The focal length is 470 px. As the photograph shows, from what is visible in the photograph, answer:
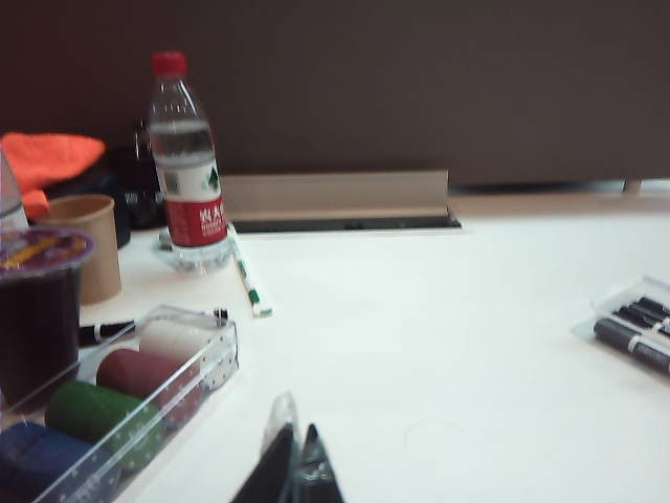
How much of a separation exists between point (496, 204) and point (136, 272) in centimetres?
51.6

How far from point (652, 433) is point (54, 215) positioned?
539 mm

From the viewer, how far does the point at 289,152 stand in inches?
27.87

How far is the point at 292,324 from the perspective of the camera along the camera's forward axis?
44.2 cm

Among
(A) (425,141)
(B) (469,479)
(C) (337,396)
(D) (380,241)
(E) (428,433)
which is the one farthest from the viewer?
(A) (425,141)

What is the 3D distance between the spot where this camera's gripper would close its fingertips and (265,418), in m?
0.26

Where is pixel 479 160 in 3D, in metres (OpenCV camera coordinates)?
(0.207, -0.140, 0.726)

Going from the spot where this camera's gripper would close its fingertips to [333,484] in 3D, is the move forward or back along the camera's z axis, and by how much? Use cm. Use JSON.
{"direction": "back", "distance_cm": 1.7}

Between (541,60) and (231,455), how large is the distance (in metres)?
0.63

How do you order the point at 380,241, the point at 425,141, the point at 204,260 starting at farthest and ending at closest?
the point at 425,141 → the point at 380,241 → the point at 204,260

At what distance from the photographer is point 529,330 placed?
42.7cm

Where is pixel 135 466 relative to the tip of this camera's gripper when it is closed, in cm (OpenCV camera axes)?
(-11.8, 9.2, 19.6)

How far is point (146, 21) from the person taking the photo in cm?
62.1

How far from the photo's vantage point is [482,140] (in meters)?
0.71

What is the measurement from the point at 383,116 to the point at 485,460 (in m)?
0.51

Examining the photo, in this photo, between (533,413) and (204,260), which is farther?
(204,260)

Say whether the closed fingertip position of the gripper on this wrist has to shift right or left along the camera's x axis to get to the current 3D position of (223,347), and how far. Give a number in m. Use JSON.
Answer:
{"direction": "left", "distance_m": 0.083}

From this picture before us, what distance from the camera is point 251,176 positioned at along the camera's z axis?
0.70 m

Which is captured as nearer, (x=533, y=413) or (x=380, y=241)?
(x=533, y=413)

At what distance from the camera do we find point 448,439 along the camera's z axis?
1.035ft

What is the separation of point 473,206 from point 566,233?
0.14 m

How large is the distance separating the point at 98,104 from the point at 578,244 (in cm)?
66.7

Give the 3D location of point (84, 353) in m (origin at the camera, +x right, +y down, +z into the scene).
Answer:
(-0.217, 0.084, 0.400)

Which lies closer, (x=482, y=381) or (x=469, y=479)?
(x=469, y=479)

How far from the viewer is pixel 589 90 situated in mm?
683

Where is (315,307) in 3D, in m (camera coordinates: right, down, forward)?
(-0.028, 0.054, 0.469)

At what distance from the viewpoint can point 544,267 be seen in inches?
21.13
